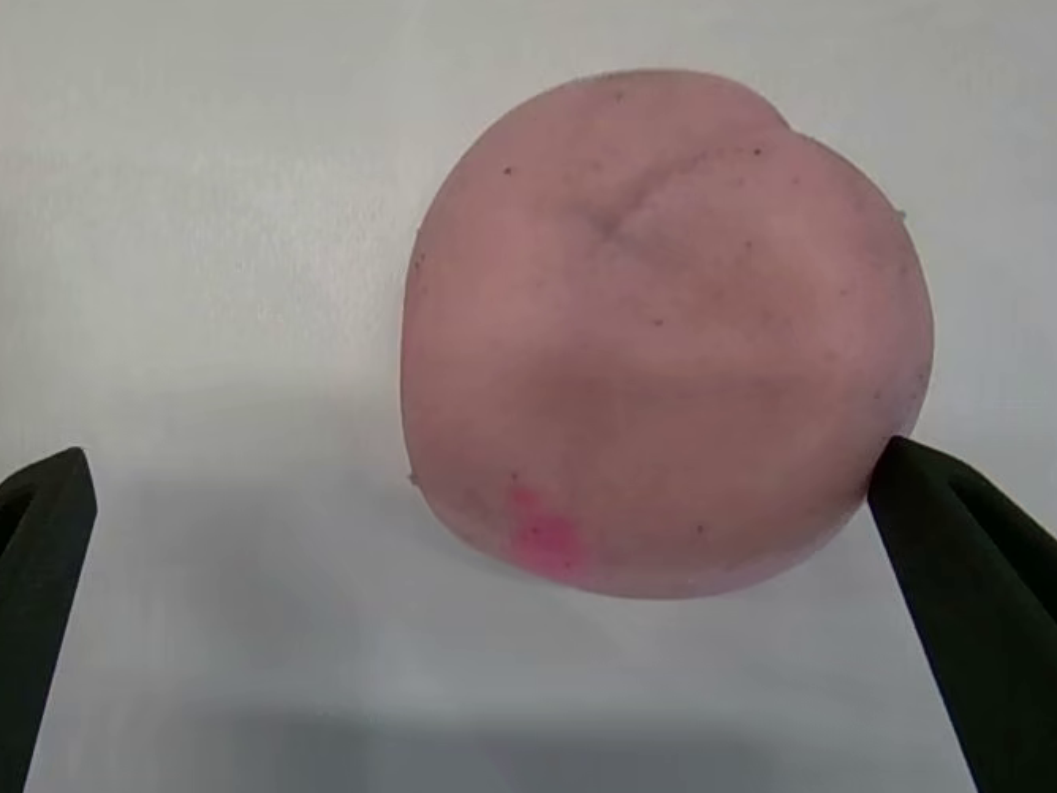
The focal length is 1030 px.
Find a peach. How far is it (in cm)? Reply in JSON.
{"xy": [660, 333], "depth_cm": 12.5}
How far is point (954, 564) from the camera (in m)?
0.107
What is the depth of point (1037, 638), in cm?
9.2
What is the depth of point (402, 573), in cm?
18.1
